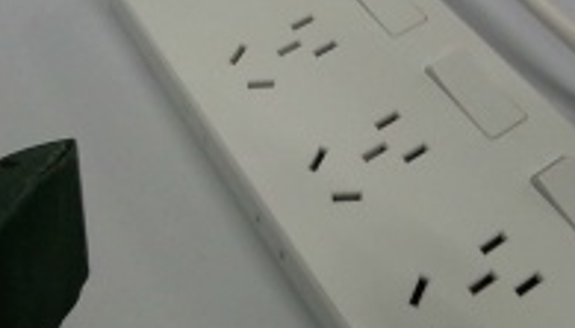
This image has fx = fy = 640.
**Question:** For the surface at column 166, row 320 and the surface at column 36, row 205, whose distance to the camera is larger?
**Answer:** The surface at column 166, row 320.

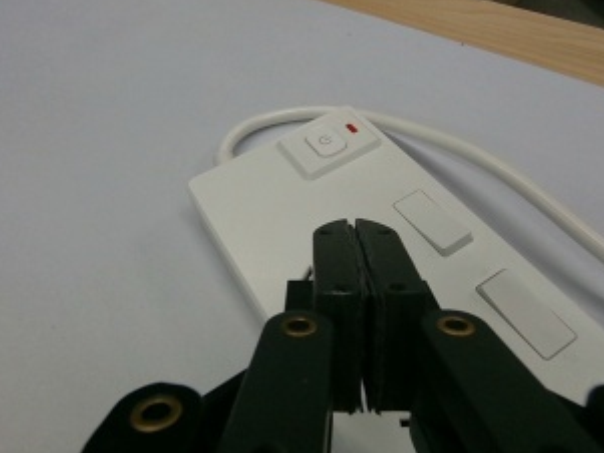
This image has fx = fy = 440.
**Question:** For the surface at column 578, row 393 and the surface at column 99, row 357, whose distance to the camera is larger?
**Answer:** The surface at column 99, row 357.

